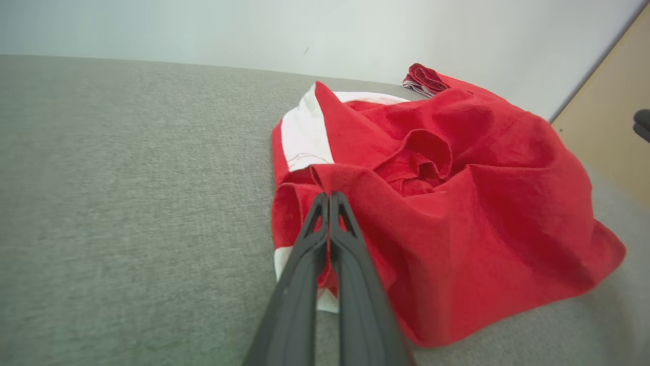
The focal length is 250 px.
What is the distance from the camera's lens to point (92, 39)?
0.348 meters

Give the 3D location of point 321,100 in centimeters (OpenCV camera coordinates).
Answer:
(-0.1, -7.2, 19.2)

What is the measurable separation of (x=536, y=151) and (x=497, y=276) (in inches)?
3.43

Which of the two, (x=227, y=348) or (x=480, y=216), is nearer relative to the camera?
(x=227, y=348)

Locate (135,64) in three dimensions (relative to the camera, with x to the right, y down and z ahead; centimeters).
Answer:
(-18.4, -12.5, 23.4)

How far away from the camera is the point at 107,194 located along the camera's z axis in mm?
124

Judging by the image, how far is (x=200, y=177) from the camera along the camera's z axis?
0.485 feet

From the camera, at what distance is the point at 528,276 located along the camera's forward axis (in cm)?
15.6

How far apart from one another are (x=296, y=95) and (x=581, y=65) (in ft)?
3.671

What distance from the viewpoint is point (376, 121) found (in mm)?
212

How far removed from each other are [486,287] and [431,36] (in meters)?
0.614

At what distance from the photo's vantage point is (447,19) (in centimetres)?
54.6

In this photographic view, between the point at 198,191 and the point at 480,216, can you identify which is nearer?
the point at 198,191

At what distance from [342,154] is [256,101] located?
4.41 inches

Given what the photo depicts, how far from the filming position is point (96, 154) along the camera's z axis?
0.459 ft

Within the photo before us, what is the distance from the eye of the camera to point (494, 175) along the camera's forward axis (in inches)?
6.46

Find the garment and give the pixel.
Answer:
[456,203]

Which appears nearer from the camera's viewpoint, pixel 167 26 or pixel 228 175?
pixel 228 175
